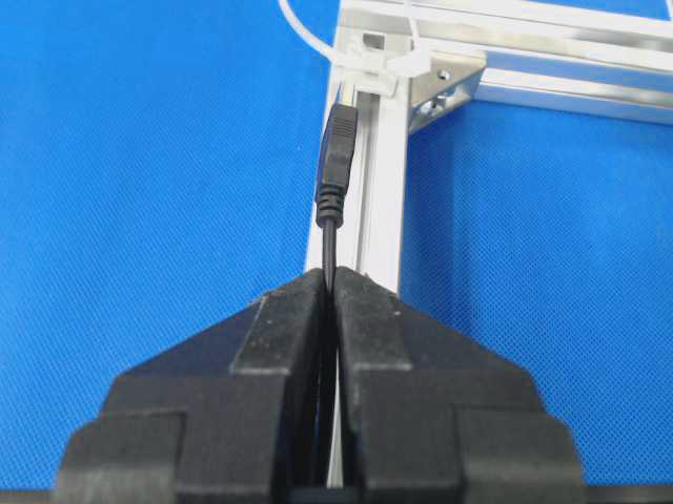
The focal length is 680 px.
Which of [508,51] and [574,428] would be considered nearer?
[574,428]

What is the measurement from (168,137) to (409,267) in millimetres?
99

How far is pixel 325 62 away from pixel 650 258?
141 mm

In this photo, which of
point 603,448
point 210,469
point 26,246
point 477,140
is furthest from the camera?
point 477,140

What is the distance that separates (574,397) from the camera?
212 mm

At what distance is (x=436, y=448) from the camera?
7.8 cm

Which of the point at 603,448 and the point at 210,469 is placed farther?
the point at 603,448

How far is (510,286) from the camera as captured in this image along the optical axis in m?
0.229

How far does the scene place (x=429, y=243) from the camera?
0.769 feet

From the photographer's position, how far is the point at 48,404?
204 mm

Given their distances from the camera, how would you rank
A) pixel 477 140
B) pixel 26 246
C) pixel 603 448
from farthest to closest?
pixel 477 140, pixel 26 246, pixel 603 448

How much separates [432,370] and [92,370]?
0.477 ft

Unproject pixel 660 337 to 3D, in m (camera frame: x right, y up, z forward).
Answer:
(0.107, -0.025, 0.223)

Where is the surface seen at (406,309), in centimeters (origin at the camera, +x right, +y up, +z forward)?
(1.4, -0.9, 12.6)

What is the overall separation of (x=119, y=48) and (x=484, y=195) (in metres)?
0.151

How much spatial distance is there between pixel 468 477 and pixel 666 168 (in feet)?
0.712

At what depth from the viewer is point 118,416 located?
81 mm

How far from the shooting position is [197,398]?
8.6 centimetres

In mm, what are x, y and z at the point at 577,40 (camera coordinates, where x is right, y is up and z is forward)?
(88, 79, 244)

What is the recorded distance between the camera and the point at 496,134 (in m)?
0.257

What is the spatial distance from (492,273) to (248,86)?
0.380ft

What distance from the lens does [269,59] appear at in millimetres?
268

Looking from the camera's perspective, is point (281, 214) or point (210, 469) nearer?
point (210, 469)
